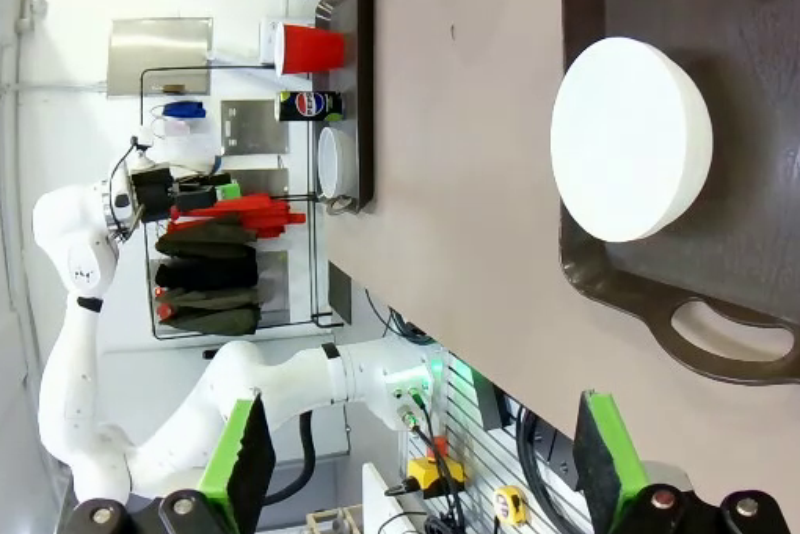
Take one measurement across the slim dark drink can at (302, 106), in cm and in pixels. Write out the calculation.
Real size ≈ 11.4 cm
Endpoints: (275, 106), (341, 106)
Size in the image = 341 - 275 = 66 px
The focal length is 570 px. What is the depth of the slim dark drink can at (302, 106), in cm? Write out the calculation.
Distance = focal length × real size / size in the image = 570 × 11.4 / 66 = 98.5 cm
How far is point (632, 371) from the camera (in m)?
0.365
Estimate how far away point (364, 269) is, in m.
0.922
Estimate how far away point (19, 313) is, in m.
3.418
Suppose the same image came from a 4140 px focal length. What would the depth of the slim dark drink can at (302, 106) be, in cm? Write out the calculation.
Distance = focal length × real size / size in the image = 4140 × 11.4 / 66 = 715.1 cm
